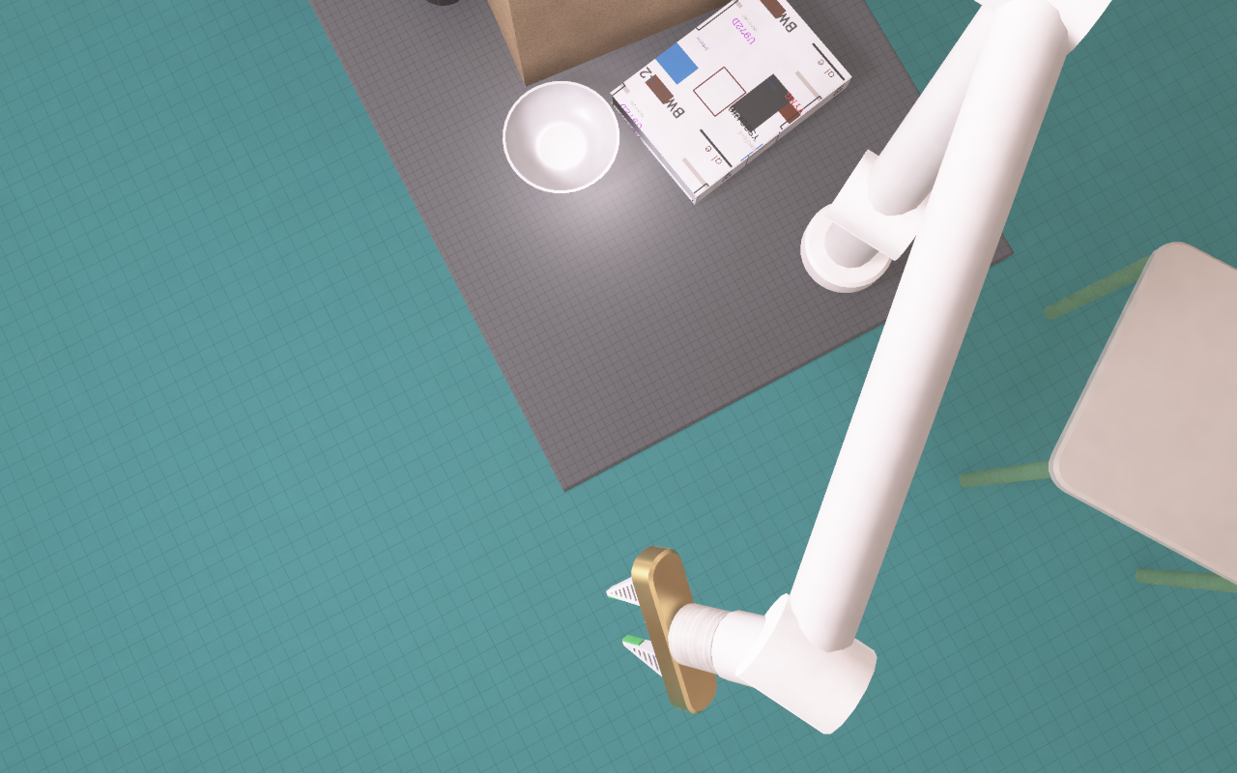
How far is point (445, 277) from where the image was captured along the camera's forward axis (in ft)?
6.928

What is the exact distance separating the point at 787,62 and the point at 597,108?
0.217 metres

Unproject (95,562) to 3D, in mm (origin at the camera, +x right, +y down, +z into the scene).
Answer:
(-1007, 339, 2035)

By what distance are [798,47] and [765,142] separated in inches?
4.57

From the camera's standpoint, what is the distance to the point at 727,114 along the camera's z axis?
1168mm

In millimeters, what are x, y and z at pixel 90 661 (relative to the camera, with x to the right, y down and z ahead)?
(-1004, 523, 2010)

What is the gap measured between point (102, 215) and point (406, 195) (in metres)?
0.610

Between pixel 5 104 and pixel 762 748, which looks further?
pixel 5 104

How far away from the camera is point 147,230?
83.54 inches

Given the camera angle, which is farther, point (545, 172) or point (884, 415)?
point (545, 172)

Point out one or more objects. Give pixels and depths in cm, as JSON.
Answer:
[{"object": "bowl", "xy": [560, 137], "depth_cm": 119.0}]

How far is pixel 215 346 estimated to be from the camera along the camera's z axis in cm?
209.1

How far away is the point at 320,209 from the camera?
6.985 feet

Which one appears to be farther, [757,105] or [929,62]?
[929,62]

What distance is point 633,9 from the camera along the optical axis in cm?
113.0

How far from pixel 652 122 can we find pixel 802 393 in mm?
1020

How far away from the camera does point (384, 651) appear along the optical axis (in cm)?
201.5

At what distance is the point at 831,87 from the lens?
1.173 meters
